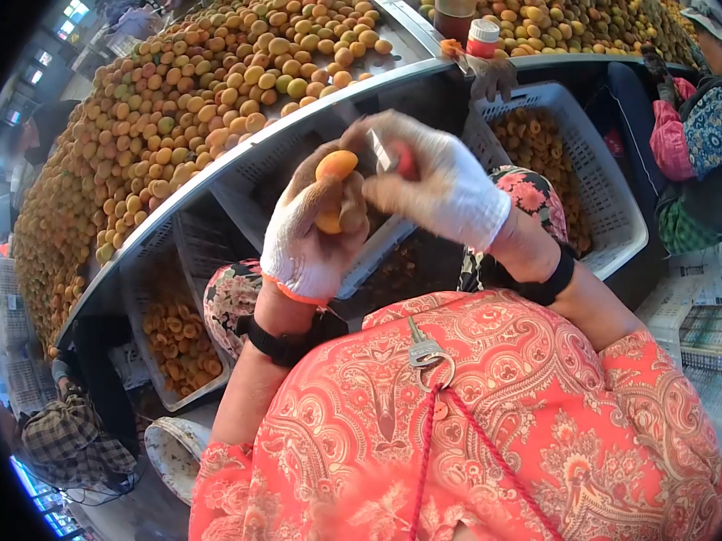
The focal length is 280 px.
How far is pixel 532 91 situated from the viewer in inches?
21.02

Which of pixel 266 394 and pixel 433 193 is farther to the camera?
pixel 266 394

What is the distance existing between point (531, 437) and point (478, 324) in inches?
3.75

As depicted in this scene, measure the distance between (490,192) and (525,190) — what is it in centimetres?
17.6

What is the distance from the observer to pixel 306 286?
240mm

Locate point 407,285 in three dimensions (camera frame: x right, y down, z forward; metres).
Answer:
(0.129, 0.042, 0.766)

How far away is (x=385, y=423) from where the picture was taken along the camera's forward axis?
0.160 m

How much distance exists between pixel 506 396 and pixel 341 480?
0.385ft

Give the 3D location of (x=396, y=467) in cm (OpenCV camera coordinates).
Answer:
(1.8, 12.0, 13.7)

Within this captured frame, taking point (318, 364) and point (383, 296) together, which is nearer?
point (318, 364)

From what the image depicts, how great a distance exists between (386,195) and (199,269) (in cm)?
68.8

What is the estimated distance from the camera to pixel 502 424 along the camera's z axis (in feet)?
0.439

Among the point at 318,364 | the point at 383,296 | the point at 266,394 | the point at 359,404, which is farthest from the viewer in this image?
the point at 383,296

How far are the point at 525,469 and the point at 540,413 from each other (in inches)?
1.49

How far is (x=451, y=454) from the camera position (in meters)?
0.129

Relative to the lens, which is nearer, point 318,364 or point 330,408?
point 330,408

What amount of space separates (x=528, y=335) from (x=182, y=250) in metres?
0.784

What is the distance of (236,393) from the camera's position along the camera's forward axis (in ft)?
0.796

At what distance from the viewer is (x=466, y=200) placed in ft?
0.596

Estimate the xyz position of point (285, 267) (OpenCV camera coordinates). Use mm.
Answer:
(-65, -2, 230)

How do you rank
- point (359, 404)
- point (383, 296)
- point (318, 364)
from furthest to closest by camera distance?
point (383, 296) → point (318, 364) → point (359, 404)

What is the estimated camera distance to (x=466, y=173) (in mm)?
181

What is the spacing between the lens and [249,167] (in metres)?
0.811
